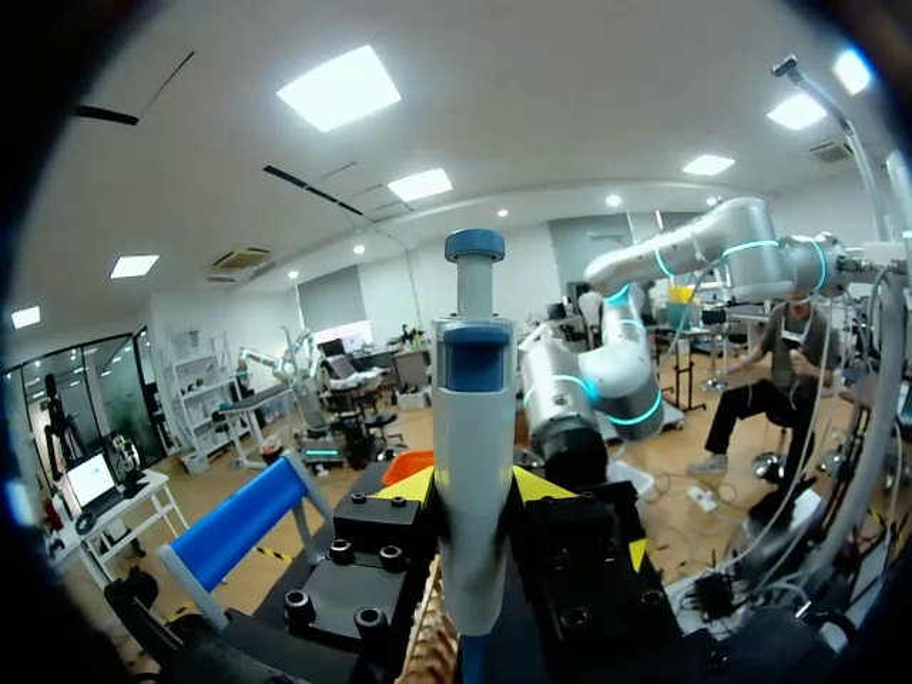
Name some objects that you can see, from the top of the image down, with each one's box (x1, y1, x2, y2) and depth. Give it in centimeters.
- black office chair: [701, 308, 728, 392], 249.4 cm
- white desk: [219, 385, 294, 469], 245.5 cm
- black office chair: [365, 412, 405, 447], 267.0 cm
- orange plastic bin: [382, 450, 433, 486], 75.4 cm

